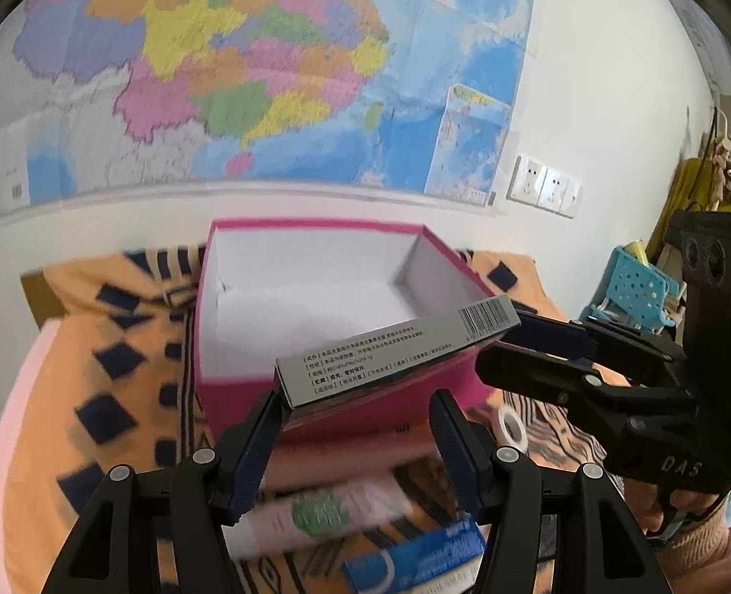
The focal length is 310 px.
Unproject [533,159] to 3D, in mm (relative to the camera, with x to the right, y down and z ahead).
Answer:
(313, -260, 468)

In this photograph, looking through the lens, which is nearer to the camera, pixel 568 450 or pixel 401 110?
pixel 568 450

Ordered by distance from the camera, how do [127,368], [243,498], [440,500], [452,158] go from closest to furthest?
[243,498]
[440,500]
[127,368]
[452,158]

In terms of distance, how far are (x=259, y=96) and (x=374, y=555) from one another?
1.512 feet

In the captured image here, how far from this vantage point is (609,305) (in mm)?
764

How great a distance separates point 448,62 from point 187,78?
347mm

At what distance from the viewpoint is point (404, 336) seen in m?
0.083

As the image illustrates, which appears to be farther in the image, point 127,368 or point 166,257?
point 166,257

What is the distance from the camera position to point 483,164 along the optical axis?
44.9cm

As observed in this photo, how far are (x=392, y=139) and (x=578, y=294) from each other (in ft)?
2.496

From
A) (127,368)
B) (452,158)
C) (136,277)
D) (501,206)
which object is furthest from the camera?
(501,206)

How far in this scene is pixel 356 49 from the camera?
0.971 ft

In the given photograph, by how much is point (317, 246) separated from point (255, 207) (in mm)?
101

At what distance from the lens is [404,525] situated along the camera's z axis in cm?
19.1

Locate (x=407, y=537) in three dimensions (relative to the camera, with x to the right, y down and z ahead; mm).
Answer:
(34, 185, 182)

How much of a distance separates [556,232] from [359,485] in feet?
2.173

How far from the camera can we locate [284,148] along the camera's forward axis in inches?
13.72

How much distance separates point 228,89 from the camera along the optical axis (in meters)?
0.278

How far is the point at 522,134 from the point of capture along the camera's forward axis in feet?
1.419

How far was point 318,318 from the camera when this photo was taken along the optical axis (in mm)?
377

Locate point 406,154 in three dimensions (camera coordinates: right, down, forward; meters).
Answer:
(0.060, -0.205, 0.405)

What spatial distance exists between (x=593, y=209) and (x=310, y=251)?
702 millimetres
